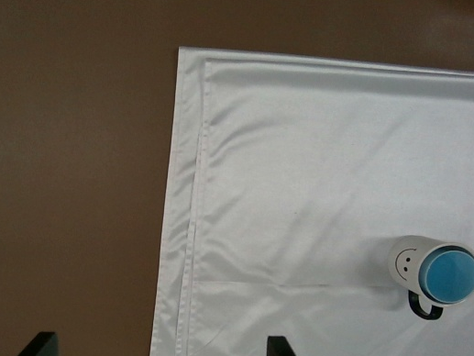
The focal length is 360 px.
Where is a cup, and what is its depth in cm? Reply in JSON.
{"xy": [435, 269], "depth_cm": 49.7}
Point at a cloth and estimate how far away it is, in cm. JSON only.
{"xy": [309, 161], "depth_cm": 57.0}
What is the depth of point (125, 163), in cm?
57.8
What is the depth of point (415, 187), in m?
0.572
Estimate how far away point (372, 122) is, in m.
0.561
